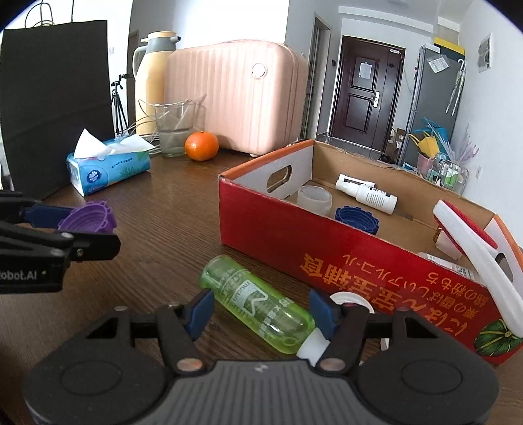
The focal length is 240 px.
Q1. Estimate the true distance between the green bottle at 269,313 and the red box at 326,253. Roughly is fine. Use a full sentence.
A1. The estimated distance from the red box at 326,253 to the green bottle at 269,313 is 0.06 meters.

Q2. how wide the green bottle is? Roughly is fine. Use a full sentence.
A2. Edge to edge, the green bottle spans 0.03 meters.

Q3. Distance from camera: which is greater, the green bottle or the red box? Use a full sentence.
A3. Given the green bottle and the red box, the farther one from the lens is the red box.

